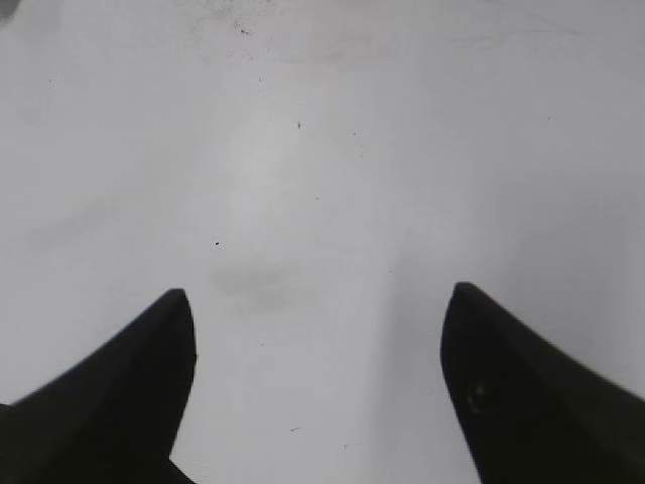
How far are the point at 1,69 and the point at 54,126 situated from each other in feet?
0.18

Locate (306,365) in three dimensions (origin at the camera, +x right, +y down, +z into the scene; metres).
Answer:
(-0.011, 0.087, 0.305)

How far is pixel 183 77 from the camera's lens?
314mm

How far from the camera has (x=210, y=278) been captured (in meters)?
0.31

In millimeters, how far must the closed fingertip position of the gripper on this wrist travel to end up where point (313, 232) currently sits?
184

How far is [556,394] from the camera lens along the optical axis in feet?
0.24

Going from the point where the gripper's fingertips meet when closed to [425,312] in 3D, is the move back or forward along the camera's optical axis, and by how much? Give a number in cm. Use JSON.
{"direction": "forward", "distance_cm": 17.5}

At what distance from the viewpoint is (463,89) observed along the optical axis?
11.52 inches

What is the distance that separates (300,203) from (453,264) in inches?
3.89

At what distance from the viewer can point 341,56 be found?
30.1 cm

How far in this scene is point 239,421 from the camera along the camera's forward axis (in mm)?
311

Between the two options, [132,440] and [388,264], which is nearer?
[132,440]

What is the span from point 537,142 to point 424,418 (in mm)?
175

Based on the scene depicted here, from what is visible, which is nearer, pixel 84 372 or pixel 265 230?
pixel 84 372

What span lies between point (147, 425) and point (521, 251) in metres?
0.25

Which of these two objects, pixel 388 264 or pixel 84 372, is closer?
pixel 84 372

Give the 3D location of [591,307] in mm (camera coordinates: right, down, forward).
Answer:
(152, 48, 284)

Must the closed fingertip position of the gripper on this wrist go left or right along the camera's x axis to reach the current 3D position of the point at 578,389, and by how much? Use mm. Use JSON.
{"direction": "right", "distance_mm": 40}

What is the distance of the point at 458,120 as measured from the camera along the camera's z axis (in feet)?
0.96

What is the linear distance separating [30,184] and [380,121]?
231 millimetres

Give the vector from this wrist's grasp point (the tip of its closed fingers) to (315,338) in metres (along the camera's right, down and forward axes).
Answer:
(-0.004, 0.045, 0.183)

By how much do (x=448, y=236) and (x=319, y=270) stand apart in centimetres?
8.0

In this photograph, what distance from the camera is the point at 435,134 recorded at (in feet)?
0.97

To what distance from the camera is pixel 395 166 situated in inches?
11.72

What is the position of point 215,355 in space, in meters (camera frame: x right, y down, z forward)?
(-0.069, 0.083, 0.313)
